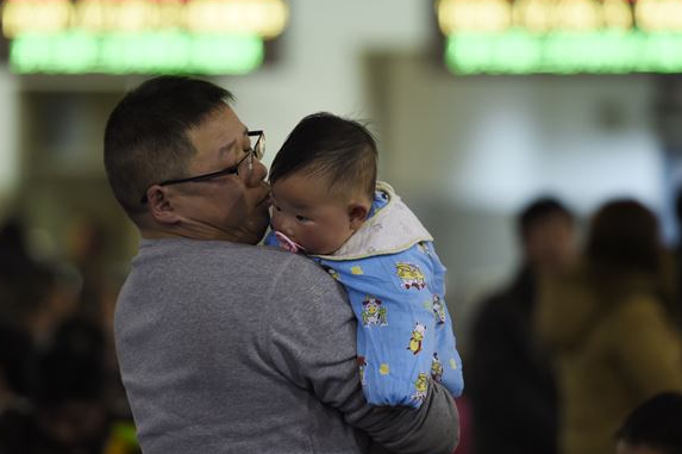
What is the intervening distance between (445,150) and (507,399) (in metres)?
8.72

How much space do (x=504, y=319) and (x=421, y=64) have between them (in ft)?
26.9

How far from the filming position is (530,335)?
28.0 ft

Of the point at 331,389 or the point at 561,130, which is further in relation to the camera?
the point at 561,130

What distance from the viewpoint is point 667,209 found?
14.7m

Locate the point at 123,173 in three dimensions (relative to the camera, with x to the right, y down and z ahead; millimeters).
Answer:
(-329, -81, 3723)

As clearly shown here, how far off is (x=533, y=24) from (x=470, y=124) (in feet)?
25.4

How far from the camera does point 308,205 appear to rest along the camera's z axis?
3508mm

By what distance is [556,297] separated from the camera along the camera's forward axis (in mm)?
6968

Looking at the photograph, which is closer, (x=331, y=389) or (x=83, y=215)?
(x=331, y=389)

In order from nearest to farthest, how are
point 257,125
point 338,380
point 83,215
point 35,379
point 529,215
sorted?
1. point 338,380
2. point 35,379
3. point 529,215
4. point 257,125
5. point 83,215

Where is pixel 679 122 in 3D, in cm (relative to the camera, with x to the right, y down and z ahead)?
(205, -63, 1490)

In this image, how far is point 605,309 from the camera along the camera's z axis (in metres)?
6.77

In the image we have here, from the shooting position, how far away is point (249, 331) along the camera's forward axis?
136 inches

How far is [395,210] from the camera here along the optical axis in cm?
364

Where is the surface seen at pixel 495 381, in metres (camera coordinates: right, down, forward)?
(0.54, 0.54, 8.62)

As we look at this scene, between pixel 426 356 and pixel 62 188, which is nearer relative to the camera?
pixel 426 356

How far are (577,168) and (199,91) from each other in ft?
43.8

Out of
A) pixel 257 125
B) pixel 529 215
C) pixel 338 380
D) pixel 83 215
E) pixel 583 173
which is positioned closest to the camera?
pixel 338 380

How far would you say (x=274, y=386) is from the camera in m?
3.50

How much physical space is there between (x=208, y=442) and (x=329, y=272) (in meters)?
0.30

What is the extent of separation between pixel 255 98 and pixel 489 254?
2335 millimetres

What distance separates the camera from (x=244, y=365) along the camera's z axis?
3486 millimetres
